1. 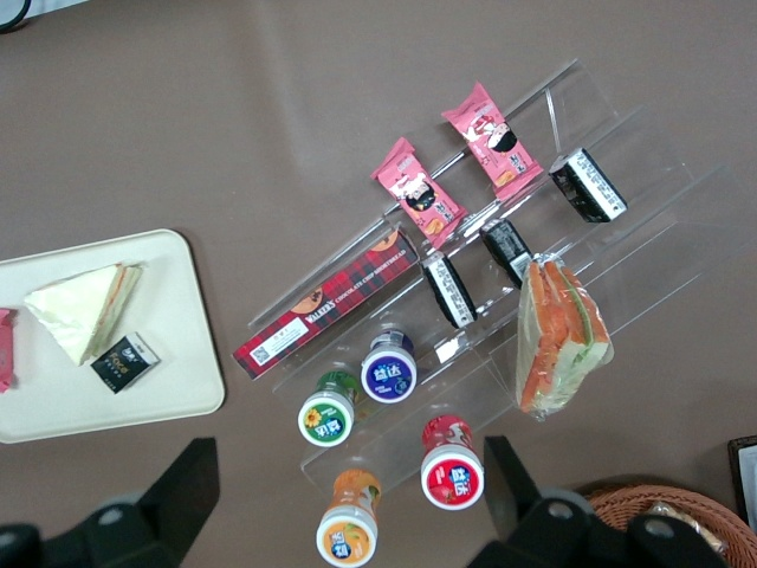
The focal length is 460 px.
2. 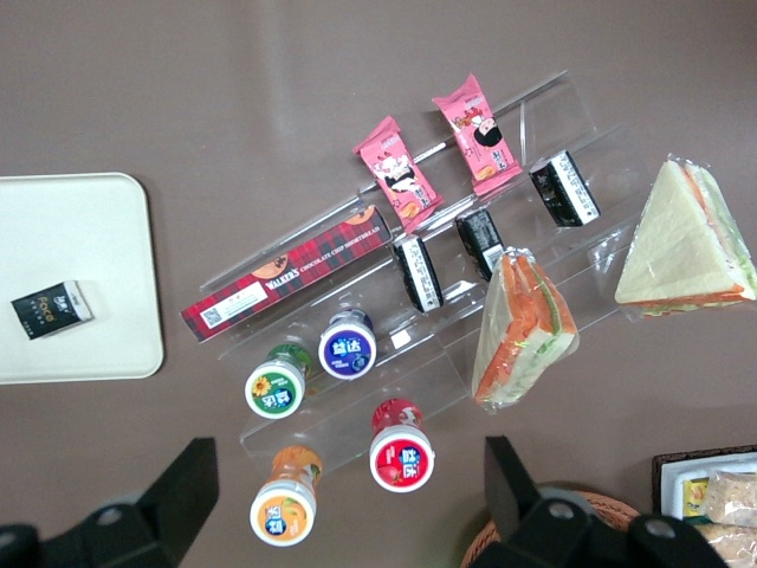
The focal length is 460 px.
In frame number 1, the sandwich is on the left.
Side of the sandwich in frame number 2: right.
